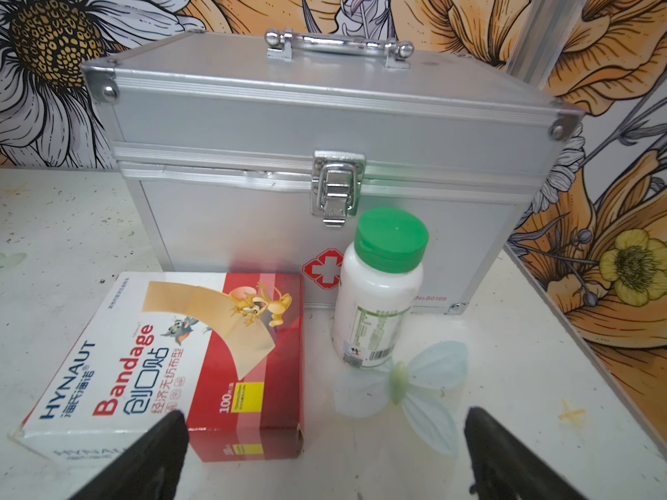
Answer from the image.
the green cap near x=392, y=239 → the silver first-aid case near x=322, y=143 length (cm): 6.3
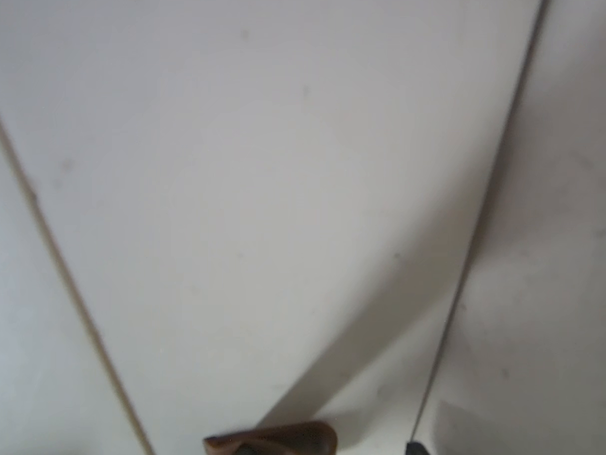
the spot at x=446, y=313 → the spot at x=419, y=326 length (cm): 0.8
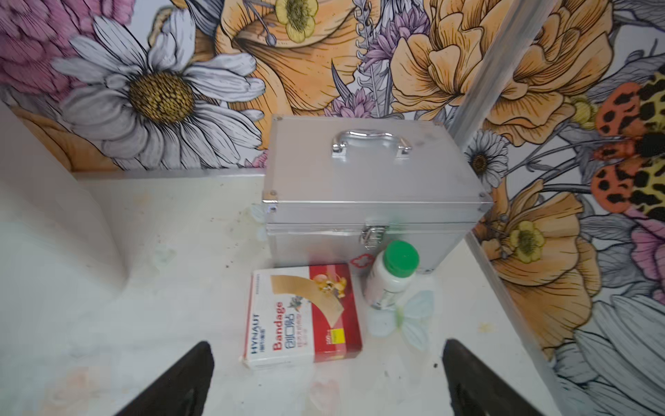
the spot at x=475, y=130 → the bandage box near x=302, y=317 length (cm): 48.3
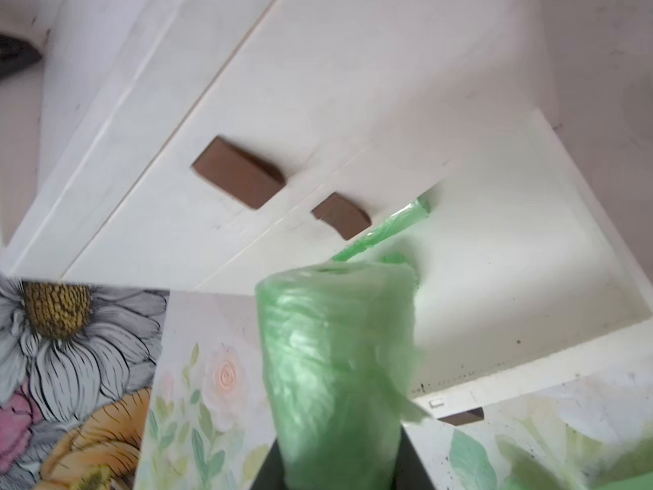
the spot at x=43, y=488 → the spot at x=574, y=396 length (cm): 69.8
